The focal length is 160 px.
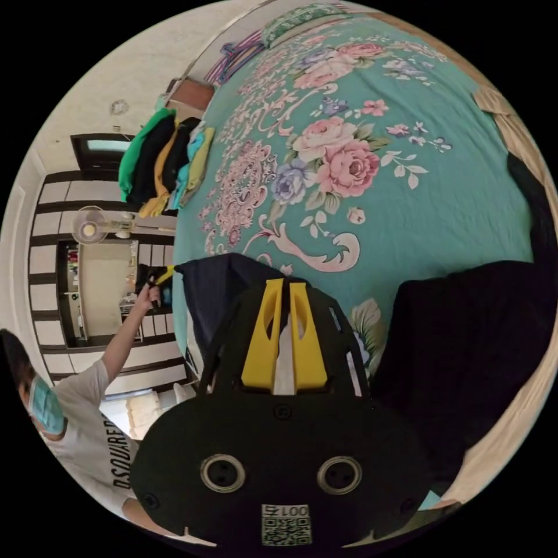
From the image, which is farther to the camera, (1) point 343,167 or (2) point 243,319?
(1) point 343,167

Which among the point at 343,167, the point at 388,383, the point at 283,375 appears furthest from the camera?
the point at 283,375

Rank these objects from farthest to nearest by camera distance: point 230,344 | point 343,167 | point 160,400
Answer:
point 160,400 > point 343,167 > point 230,344

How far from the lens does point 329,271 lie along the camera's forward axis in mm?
183

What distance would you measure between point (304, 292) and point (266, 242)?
6.67 inches

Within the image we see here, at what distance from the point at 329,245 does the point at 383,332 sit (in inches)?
4.43

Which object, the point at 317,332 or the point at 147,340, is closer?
the point at 317,332

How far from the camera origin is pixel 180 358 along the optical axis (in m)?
2.592

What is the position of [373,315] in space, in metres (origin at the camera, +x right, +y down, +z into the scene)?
(0.095, 0.031, 0.150)

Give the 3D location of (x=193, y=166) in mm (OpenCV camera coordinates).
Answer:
(-325, -437, 458)

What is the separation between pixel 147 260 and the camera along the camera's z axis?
2.086 m

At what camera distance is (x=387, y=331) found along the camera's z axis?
13.9 centimetres

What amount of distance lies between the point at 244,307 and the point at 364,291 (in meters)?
0.127

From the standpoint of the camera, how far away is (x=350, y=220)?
163 mm

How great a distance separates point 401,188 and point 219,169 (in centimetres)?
48.1

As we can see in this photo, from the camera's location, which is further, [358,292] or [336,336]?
[358,292]

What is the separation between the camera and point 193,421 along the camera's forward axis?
39 mm

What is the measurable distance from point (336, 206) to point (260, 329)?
167 mm

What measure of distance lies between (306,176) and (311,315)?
20.1cm

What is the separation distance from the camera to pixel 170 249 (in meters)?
2.361

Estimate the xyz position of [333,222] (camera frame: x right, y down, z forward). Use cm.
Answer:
(6.2, -7.3, 17.6)

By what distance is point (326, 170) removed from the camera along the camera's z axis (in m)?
0.177

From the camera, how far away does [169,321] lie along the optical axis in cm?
243.8
